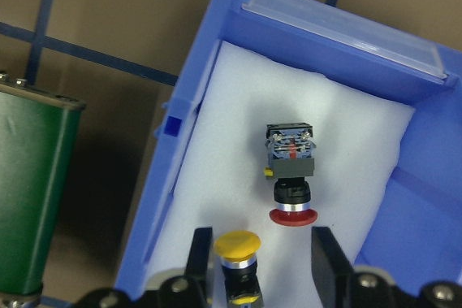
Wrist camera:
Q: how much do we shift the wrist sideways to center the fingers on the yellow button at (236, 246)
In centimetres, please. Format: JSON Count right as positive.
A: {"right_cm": -1.0}
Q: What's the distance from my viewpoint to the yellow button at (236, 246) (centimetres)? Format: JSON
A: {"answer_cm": 30.1}
